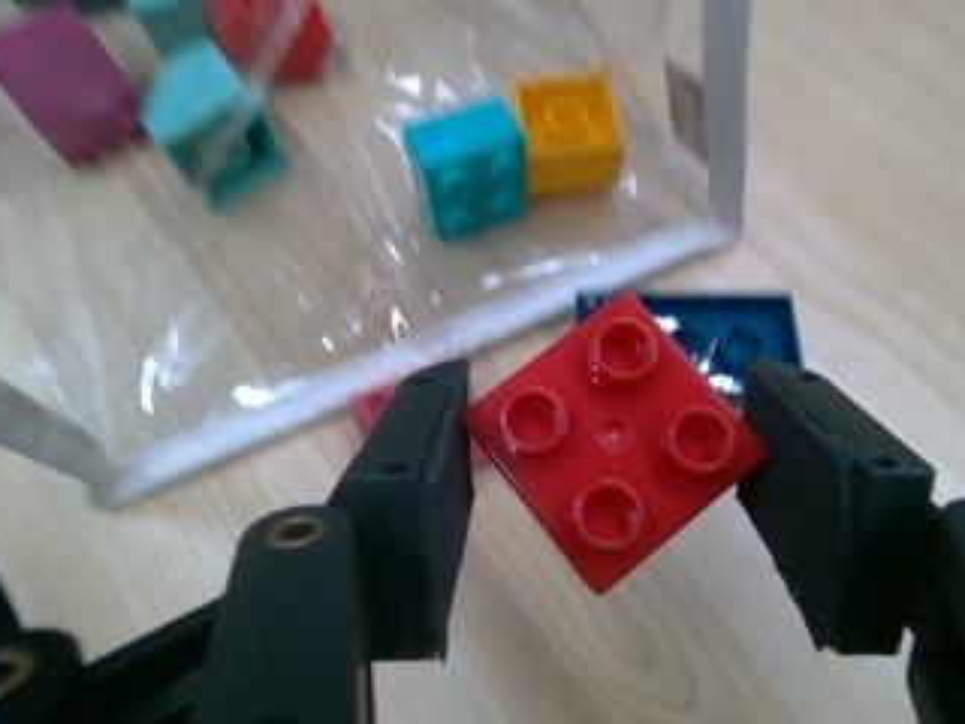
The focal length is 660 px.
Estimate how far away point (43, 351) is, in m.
0.193
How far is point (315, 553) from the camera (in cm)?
6.3
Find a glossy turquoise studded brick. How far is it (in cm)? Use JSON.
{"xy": [465, 143], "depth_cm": 18.6}
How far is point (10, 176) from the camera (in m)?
0.219
